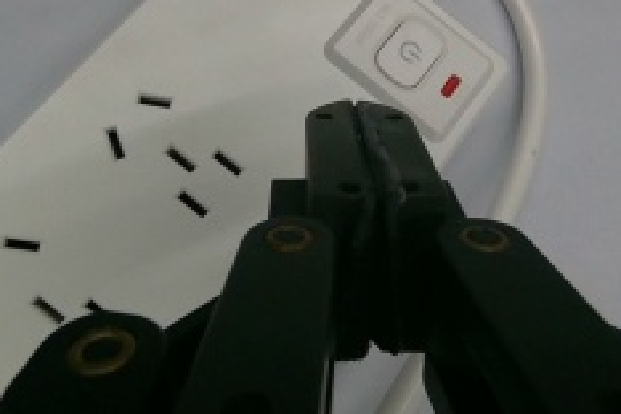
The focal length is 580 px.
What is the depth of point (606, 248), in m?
0.177
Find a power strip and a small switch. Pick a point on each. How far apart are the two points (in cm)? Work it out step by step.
Power strip: pixel (99, 218), depth: about 13.3 cm
Small switch: pixel (412, 51), depth: about 15.1 cm
Difference in the image plane: about 8.6 cm
Depth difference = 15.1 - 13.3 = 1.8 cm
Total distance = sqrt(difference in the image plane^2 + depth difference^2) = sqrt(8.6^2 + 1.8^2) = 8.8 cm
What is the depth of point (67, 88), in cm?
13.8
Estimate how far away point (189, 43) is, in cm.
14.5
